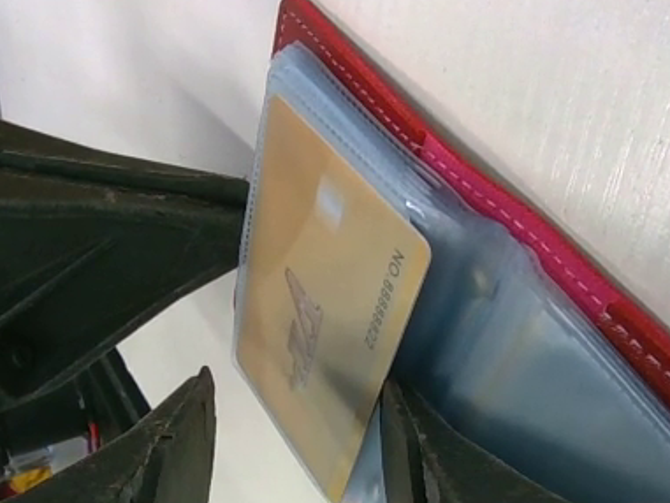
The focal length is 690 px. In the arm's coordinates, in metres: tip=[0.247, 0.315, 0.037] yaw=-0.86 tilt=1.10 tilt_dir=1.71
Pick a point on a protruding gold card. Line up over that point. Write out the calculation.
Protruding gold card: at (320, 306)
Spot straight below the gripper: (334, 381)
Gap right in the image ~ -0.003 m
Gap up in the image ~ 0.017 m
Image right, in the arm's axes = (cos(yaw), sin(yaw)) = (cos(-0.86), sin(-0.86)) = (0.652, -0.758)
Image up, in the arm's axes = (-sin(yaw), cos(yaw)) = (0.758, 0.652)
Move = gap right * image right + gap up * image up = -0.003 * (0.652, -0.758) + 0.017 * (0.758, 0.652) = (0.011, 0.013) m
Goal = tip + move = (0.247, 0.315) + (0.011, 0.013) = (0.258, 0.328) m
Distance to move = sqrt(0.011**2 + 0.013**2) = 0.017 m
Lined up before the move (within 0.02 m)? 0.017 < 0.02, so yes
